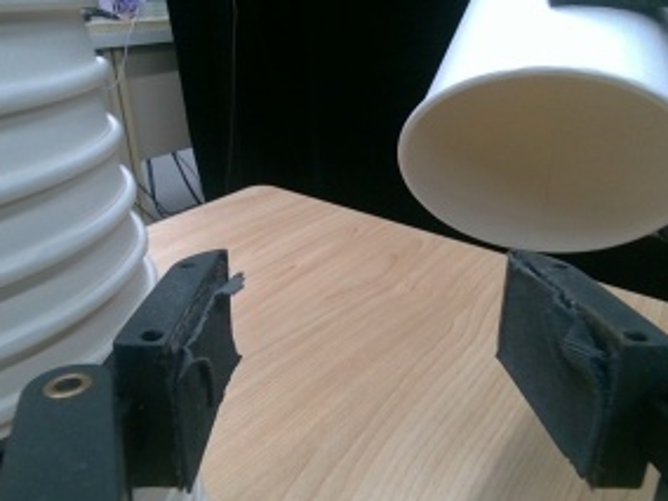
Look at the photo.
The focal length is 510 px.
Which one is less deep in the scene, point (297, 351) or point (95, 361)? Answer: point (95, 361)
Find the real distance, not the image one, between point (236, 250) and point (398, 485). In millimeters, please. Answer: around 287 mm
please estimate depth for point (236, 250)
In millimeters, please. Answer: around 486 mm
What's the z-distance of point (85, 212) from the camera? In millimeters, please. Answer: around 101 mm
Say the depth of point (398, 485). In millimeters, please. Answer: around 258 mm
Compute the norm of the vector from point (314, 57) to point (297, 351). In millimeters, please. Answer: around 1164 mm
